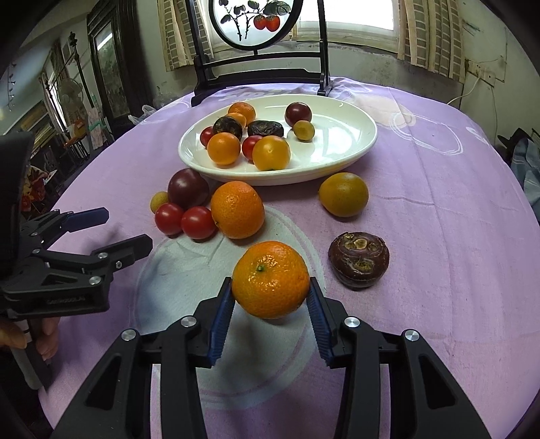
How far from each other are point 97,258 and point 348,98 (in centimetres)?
48.8

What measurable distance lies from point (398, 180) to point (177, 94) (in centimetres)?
156.8

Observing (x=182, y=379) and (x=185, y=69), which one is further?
(x=185, y=69)

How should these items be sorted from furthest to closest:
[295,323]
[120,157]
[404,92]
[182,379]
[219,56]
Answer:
[219,56] > [404,92] > [120,157] > [295,323] > [182,379]

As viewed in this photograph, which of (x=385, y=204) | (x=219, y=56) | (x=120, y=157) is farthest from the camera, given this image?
(x=219, y=56)

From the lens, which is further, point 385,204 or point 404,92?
point 404,92

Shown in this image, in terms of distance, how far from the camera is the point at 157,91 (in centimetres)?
116.7

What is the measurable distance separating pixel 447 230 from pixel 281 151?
0.177 metres

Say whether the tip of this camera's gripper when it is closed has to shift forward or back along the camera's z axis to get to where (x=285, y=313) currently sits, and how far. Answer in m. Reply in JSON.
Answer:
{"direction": "back", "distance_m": 0.028}

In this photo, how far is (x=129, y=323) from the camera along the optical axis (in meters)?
0.127

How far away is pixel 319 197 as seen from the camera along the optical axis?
0.173 m

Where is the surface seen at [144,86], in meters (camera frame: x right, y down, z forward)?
(-0.948, -1.070, 1.065)

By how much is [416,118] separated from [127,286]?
0.505m

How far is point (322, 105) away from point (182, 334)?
1.134 ft

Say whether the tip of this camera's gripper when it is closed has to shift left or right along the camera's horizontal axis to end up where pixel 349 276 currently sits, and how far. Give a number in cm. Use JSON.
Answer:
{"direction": "right", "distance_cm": 4.7}

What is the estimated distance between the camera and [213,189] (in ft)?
0.691

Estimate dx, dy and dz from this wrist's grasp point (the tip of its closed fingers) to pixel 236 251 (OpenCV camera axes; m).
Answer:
(-0.029, -0.020, 0.033)

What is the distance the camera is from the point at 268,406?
90mm

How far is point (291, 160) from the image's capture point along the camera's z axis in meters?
0.220

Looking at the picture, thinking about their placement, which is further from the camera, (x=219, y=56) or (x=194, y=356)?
(x=219, y=56)

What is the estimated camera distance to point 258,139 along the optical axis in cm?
20.7

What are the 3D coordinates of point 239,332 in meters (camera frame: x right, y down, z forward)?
(-0.021, 0.066, 0.122)

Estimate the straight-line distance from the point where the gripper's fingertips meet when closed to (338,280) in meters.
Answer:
0.046

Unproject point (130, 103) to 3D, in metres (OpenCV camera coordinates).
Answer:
(-1.037, -0.926, 1.055)

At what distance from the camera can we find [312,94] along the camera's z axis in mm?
388

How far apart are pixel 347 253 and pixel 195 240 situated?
0.410 ft

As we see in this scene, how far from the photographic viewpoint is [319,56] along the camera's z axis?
1.088 ft
